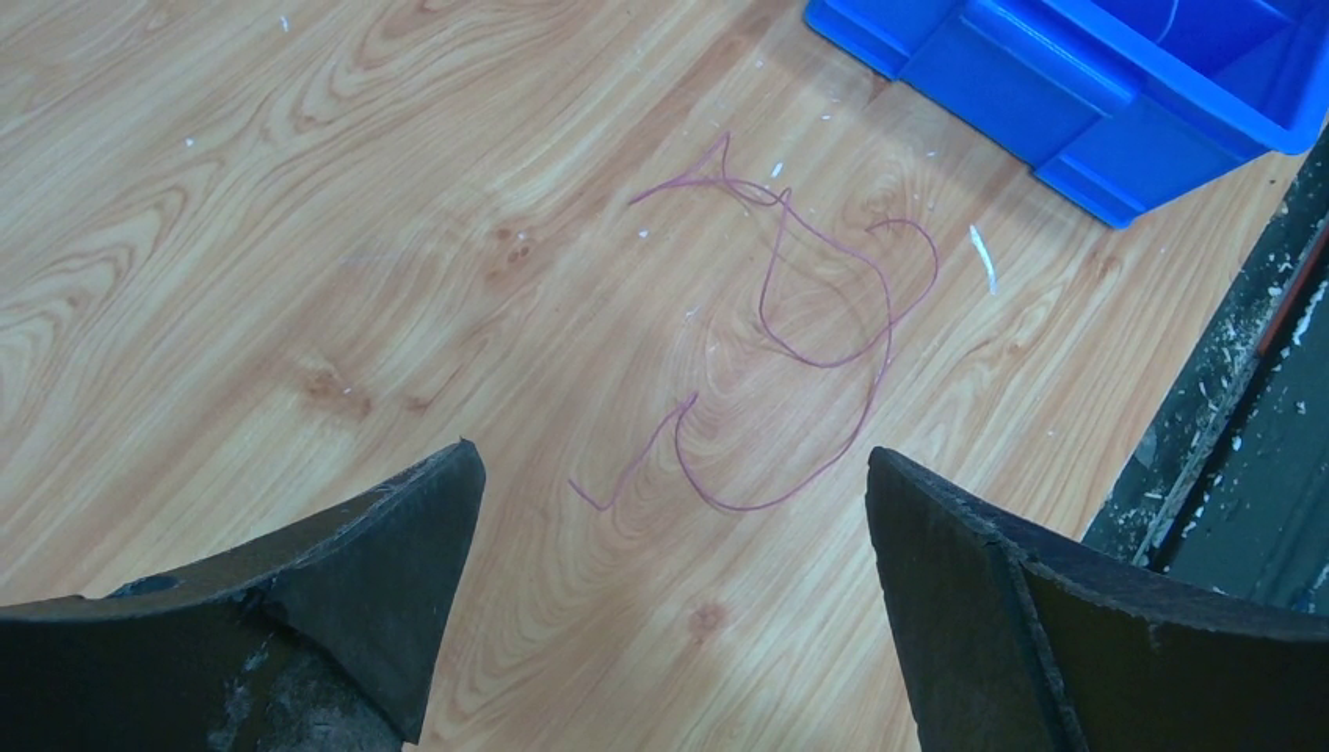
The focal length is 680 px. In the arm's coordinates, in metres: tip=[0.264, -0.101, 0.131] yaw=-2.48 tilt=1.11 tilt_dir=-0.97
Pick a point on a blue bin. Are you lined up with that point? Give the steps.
Blue bin: at (1137, 93)
Spot straight below the gripper: (633, 491)
Gap right in the picture ~ 0.188 m
Gap up in the picture ~ 0.152 m
Picture right, in the arm's axes = (cos(yaw), sin(yaw)) = (cos(-2.48), sin(-2.48)) = (-0.789, -0.614)
Picture up, in the arm's axes = (-sin(yaw), cos(yaw)) = (0.614, -0.789)
Move = gap right * picture right + gap up * picture up = 0.188 * (-0.789, -0.614) + 0.152 * (0.614, -0.789) = (-0.055, -0.235) m
Target = tip + move = (0.264, -0.101) + (-0.055, -0.235) = (0.209, -0.336) m
Distance to move = sqrt((-0.055)**2 + (-0.235)**2) = 0.241 m
Lined up (within 0.02 m)? 0.241 >= 0.02, so no
